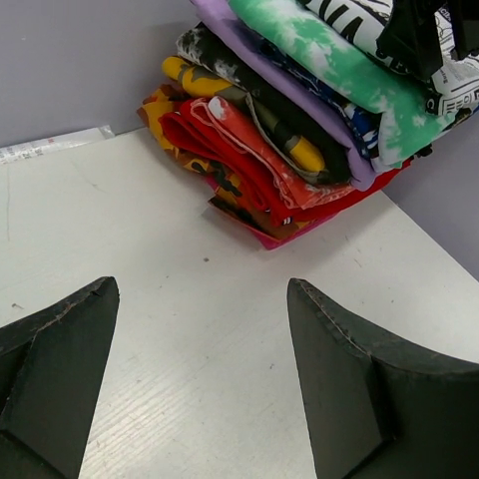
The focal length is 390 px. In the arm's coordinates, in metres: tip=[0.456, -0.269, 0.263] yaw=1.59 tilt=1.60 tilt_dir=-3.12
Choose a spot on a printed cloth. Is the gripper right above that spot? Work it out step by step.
Printed cloth: at (199, 45)
Going straight down, the gripper lands at: (111, 442)
Error right in the picture: about 0.007 m
Error up in the picture: about 0.364 m
Picture right, in the arm's axes = (cos(yaw), sin(yaw)) = (cos(1.59), sin(1.59)) = (-0.019, 1.000)
Picture up, in the arm's axes = (-sin(yaw), cos(yaw)) = (-1.000, -0.019)
Move = error right * picture right + error up * picture up = 0.007 * (-0.019, 1.000) + 0.364 * (-1.000, -0.019) = (-0.364, 0.000) m
Target = tip + move = (0.456, -0.269) + (-0.364, 0.000) = (0.092, -0.269) m
Length of the move = sqrt((-0.364)^2 + 0.000^2) = 0.364 m
Lined up (within 0.02 m)? 0.364 >= 0.02, so no
